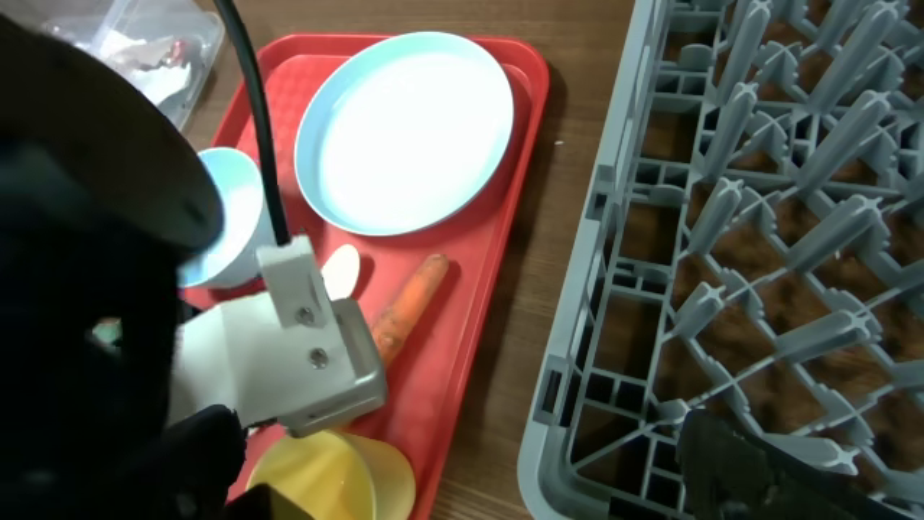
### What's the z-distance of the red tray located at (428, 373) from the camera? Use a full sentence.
The red tray appears at a camera distance of 315mm.

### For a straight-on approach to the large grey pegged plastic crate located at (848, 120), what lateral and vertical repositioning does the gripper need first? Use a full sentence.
The gripper is lined up with the large grey pegged plastic crate once it moves 186mm to the right and 39mm up.

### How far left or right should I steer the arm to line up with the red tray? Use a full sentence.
The lateral shift required before the jaws line up with the red tray is 21mm to the left.

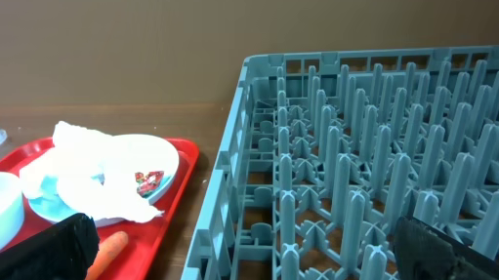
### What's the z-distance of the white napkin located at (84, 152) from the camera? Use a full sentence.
The white napkin located at (84, 152) appears at a camera distance of 398mm.

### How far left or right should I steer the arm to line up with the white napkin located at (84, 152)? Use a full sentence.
The lateral shift required before the jaws line up with the white napkin located at (84, 152) is 202mm to the left.

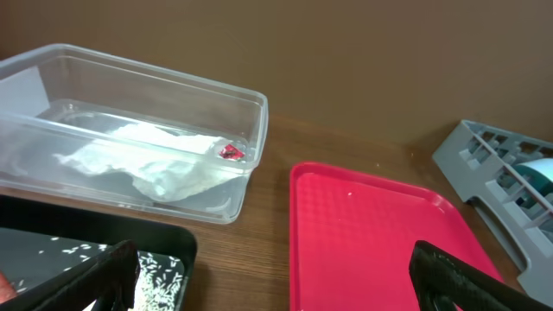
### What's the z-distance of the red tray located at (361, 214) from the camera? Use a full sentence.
The red tray appears at a camera distance of 427mm.

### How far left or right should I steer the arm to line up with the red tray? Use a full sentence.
The lateral shift required before the jaws line up with the red tray is 129mm to the right.

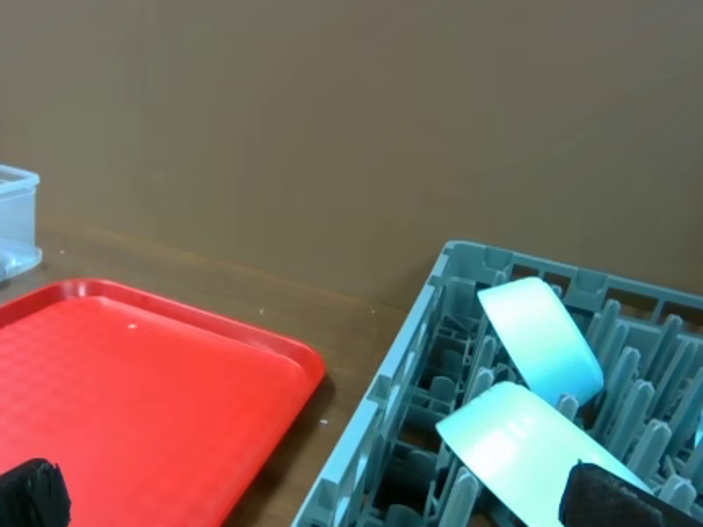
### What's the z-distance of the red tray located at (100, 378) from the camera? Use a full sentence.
The red tray appears at a camera distance of 428mm.

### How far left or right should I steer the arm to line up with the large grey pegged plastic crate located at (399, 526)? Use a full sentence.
The lateral shift required before the jaws line up with the large grey pegged plastic crate is 50mm to the right.

